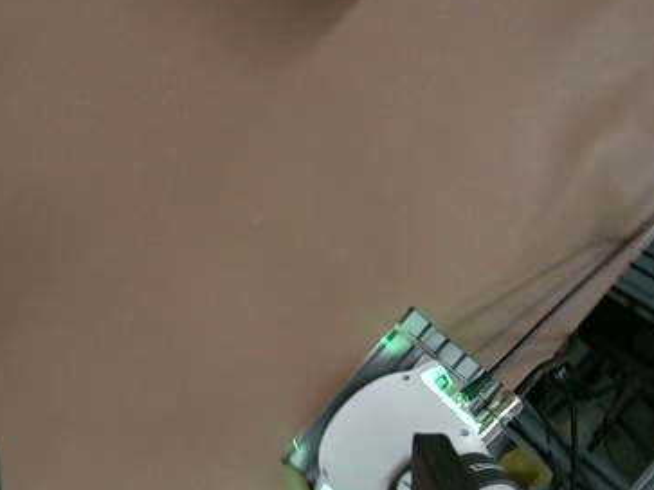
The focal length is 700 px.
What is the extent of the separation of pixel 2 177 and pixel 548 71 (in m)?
0.477

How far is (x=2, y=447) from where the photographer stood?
1.705 ft

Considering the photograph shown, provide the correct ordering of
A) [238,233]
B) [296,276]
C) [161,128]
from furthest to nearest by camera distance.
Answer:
[296,276] → [238,233] → [161,128]

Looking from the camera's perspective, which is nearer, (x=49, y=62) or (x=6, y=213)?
(x=49, y=62)

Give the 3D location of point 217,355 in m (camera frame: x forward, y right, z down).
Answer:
(0.590, -0.093, 0.092)

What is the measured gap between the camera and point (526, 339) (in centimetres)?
81.7

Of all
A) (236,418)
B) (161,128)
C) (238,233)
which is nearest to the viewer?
(161,128)

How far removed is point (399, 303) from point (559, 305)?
0.237m

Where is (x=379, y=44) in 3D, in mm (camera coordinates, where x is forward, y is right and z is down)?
(534, 40, -155)

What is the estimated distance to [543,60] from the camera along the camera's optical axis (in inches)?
25.03

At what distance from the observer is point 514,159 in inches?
26.59

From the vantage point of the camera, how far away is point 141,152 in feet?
1.542

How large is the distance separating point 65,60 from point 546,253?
54.4 centimetres

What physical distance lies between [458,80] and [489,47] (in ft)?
0.126

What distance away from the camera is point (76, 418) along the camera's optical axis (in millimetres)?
543

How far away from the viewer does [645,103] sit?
2.441ft

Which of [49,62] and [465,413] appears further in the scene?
[465,413]

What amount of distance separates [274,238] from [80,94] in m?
0.201

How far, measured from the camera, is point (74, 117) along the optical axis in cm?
43.4

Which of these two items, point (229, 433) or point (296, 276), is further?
point (229, 433)

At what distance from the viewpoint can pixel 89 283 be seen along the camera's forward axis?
1.625 ft

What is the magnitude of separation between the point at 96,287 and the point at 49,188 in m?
0.088

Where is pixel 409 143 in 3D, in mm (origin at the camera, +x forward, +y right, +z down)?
(597, 69, -87)
